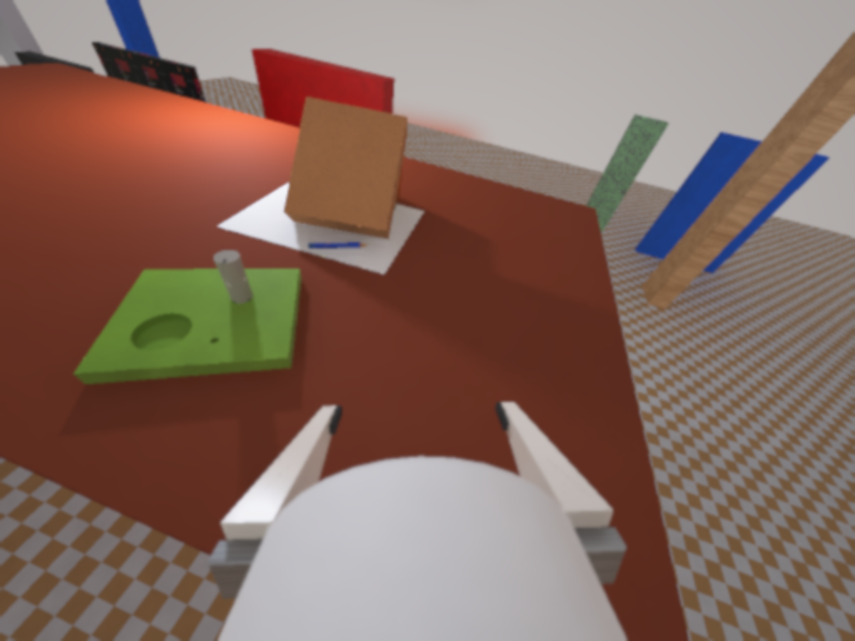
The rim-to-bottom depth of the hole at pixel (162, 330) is 10 millimeters.
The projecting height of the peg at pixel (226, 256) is 54 millimeters.
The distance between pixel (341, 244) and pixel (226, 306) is 182 millimeters.
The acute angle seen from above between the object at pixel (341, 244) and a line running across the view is 14 deg.
